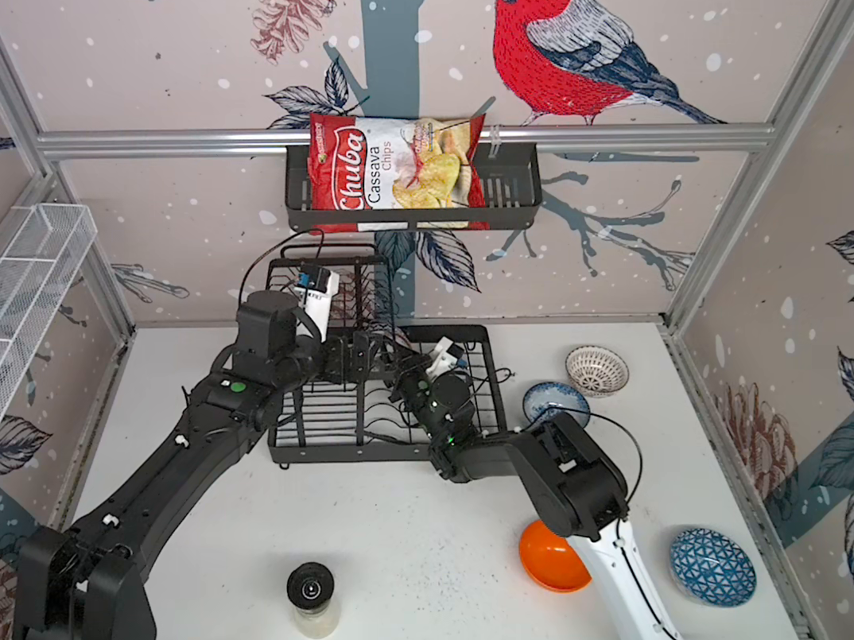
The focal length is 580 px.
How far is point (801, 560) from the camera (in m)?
0.930
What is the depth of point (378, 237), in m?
1.154
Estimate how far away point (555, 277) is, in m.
1.226
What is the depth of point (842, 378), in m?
0.833
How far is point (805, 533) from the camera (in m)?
0.923
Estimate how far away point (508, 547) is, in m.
0.915
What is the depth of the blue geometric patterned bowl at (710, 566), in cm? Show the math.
Endpoints: (688, 589), (733, 544)
Real size: about 9.5 cm
Size in the image = sqrt((733 - 688)^2 + (589 - 544)^2) = 64 px
Distance from the camera = focal length * real size / size in the image = 580 * 9.5 / 64 = 86.1 cm
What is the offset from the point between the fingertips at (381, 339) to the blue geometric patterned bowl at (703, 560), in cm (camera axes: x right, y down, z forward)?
49.2, 34.7, -13.3
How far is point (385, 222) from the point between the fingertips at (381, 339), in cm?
20.6
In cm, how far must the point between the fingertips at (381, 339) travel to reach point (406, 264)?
24.9
